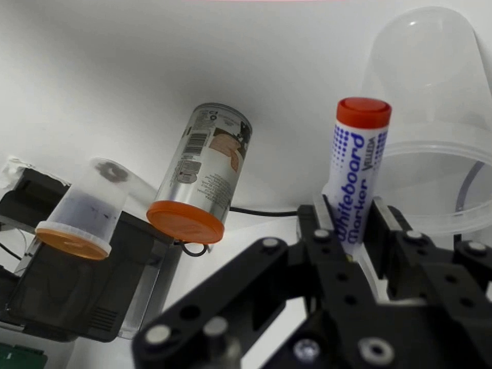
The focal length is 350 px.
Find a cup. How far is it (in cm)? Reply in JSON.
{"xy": [430, 72], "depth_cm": 28.4}
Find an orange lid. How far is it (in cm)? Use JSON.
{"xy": [186, 222], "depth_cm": 33.3}
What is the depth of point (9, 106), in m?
0.483
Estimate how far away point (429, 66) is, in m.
0.279
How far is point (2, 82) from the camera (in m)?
0.435
